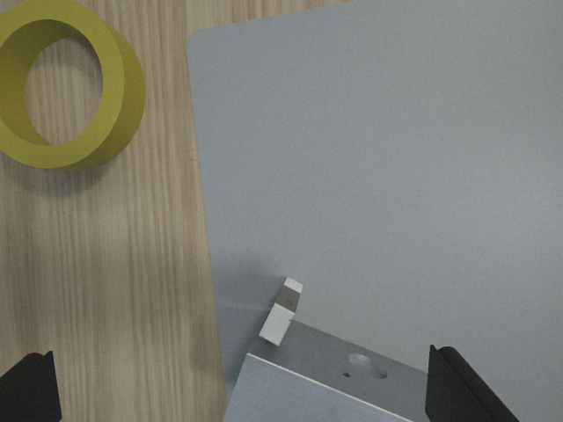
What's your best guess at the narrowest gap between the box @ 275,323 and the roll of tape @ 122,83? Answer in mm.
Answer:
Roughly 137 mm.
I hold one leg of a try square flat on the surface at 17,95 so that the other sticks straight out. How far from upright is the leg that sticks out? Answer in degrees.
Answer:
Roughly 90°.
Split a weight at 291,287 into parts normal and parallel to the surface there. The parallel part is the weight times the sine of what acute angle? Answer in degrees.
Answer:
Roughly 90°.
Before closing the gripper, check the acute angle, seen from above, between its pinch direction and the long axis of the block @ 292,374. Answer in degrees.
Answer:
Roughly 20°.
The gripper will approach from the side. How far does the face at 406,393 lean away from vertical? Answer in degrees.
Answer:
Roughly 0°.
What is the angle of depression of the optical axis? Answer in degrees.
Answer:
Roughly 82°.
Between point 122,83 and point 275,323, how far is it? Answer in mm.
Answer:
Roughly 163 mm.
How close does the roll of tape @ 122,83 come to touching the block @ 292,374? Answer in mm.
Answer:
Roughly 144 mm.
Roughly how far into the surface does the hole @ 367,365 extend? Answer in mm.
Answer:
Roughly 3 mm.
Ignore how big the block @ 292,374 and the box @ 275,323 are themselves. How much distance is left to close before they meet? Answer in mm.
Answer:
Roughly 5 mm.
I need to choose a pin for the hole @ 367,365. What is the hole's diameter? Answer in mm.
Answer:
Roughly 22 mm.
